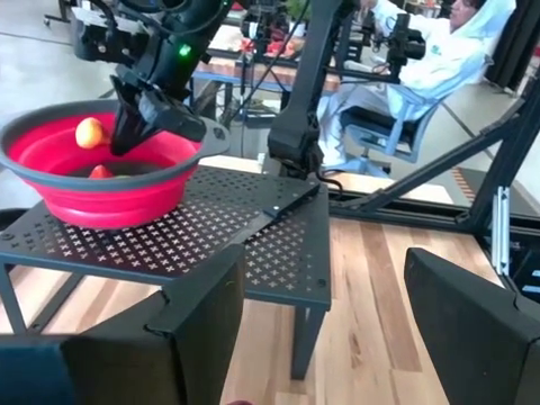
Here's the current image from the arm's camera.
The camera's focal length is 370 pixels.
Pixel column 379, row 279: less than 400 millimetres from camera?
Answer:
no
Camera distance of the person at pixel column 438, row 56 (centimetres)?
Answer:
Close to 176.3 centimetres.
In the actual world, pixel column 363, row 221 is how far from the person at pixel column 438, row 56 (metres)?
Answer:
I get 1.479 metres.
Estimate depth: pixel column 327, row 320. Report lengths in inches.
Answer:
It's 18.9 inches away.
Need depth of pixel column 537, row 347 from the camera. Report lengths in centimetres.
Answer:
The camera is 5.4 centimetres from pixel column 537, row 347.
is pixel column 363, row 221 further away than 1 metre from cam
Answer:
no
